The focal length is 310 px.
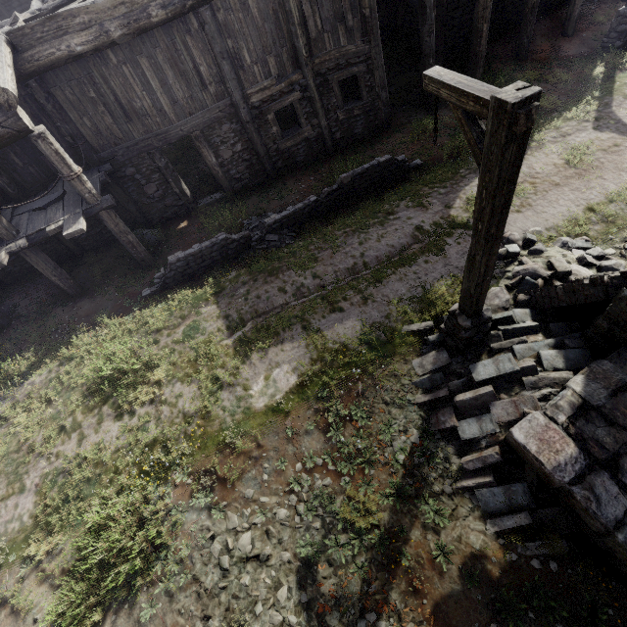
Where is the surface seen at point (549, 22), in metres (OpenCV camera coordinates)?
(10.73, -13.28, 14.28)

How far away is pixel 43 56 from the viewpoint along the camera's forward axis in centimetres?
770

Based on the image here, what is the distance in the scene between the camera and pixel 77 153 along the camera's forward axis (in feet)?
30.5

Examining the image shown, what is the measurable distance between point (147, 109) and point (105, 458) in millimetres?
9450

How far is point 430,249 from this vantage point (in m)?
8.09

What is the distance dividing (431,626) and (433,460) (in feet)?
6.98

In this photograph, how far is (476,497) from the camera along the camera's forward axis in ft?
16.6

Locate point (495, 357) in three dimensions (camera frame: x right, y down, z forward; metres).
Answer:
(3.28, 0.79, 5.66)

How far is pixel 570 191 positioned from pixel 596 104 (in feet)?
16.1

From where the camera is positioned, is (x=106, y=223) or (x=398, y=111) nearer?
(x=106, y=223)

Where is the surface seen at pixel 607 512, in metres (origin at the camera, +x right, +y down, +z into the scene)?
(3.71, 2.51, 3.95)

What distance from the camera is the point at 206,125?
1002 centimetres

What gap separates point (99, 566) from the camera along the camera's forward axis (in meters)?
5.41

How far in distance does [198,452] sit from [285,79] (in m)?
11.1

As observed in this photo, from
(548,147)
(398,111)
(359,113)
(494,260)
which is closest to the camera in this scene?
(494,260)

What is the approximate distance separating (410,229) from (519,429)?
5.79 m

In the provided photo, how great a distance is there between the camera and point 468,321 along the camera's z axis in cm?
554

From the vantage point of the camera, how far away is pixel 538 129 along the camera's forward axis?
10141 millimetres

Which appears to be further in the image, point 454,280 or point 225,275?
point 225,275

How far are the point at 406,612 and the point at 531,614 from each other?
164cm

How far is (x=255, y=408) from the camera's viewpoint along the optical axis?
6609 millimetres

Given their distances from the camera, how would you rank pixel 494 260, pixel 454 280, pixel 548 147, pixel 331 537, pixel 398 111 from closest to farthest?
1. pixel 494 260
2. pixel 331 537
3. pixel 454 280
4. pixel 548 147
5. pixel 398 111

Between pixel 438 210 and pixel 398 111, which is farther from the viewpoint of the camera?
pixel 398 111
